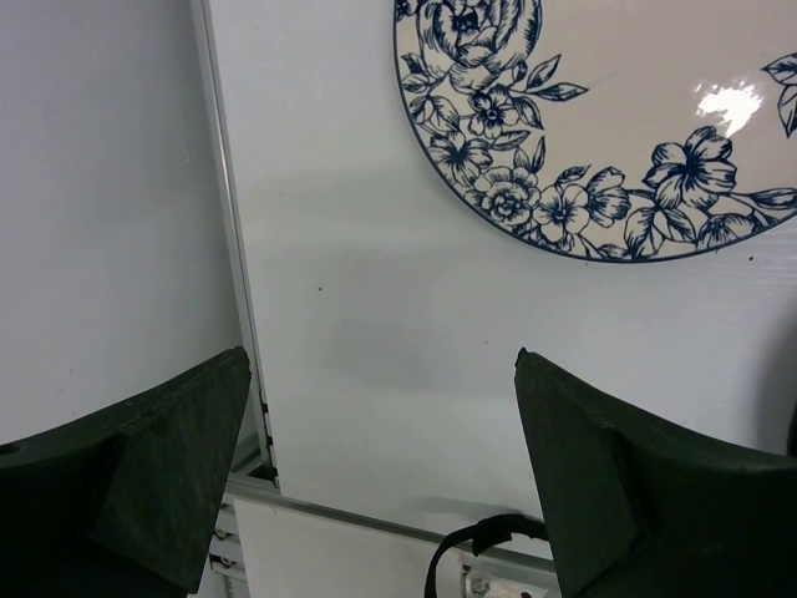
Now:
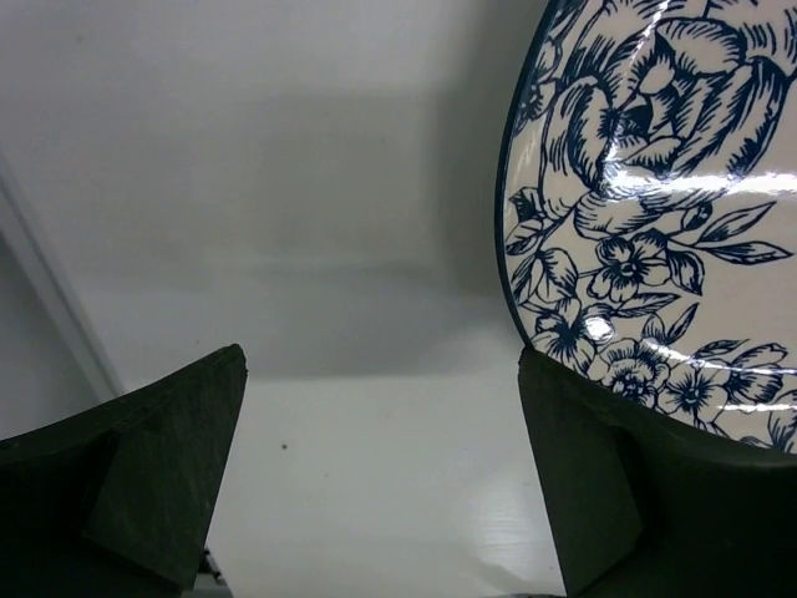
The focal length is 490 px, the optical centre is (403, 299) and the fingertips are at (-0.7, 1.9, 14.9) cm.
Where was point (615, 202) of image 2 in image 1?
[472, 70]
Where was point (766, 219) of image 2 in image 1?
[560, 67]
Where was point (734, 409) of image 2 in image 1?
[595, 224]
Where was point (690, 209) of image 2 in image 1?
[514, 67]
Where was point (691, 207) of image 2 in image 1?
[514, 65]
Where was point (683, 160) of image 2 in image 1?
[500, 38]
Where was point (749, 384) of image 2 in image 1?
[604, 205]
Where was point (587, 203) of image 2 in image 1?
[455, 70]
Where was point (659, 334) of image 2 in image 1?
[526, 164]
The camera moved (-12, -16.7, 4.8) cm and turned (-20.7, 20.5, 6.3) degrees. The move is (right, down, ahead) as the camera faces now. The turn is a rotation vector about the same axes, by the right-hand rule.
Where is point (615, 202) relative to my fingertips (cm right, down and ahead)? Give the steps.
Same point in image 1: (472, 70)
Lens distortion: small
With the camera's turn undone = (472, 70) rotated by (20.7, -20.5, -6.3) degrees = (240, -214)
Disparity in y = -214 - 202 = -416 px
Pixels from centre = -214 - 299 = -513 px
Depth = (focal length * move down - pixels from centre * move ahead) / disparity = (490 * (-16.7) - (-513) * 4.8) / (-416) = (-8183 - (-2462.4)) / (-416) = -5720.6 / (-416) = 13.8 cm
Right of the camera = (x - centre x) * depth / focal length = (615 - 403) * 13.8 / 490 = 6.0 cm
Down from the camera = (y - centre y) * depth / focal length = (202 - 299) * 13.8 / 490 = -2.7 cm
From the fingertips = (right, down, depth) - fingertips = (6.0, -2.7, 13.8) - (-0.7, 1.9, 14.9) = (6.7, -4.6, -1.1) cm
Between the fingers? no
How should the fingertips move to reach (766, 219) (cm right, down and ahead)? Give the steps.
Same point in image 1: (560, 67)
Lens distortion: small
With the camera's turn undone = (560, 67) rotated by (20.7, -20.5, -6.3) degrees = (353, -201)
Disparity in y = -201 - 219 = -420 px
Pixels from centre = -201 - 299 = -500 px
Depth = (focal length * move down - pixels from centre * move ahead) / disparity = (490 * (-16.7) - (-500) * 4.8) / (-420) = (-8183 - (-2400)) / (-420) = -5783 / (-420) = 13.8 cm
Right of the camera ≈ 10.4 cm
Down from the camera ≈ -2.3 cm
From the fingertips = (right, down, depth) - fingertips = (10.4, -2.3, 13.8) - (-0.7, 1.9, 14.9) = (11.1, -4.2, -1.1) cm
Between the fingers? no
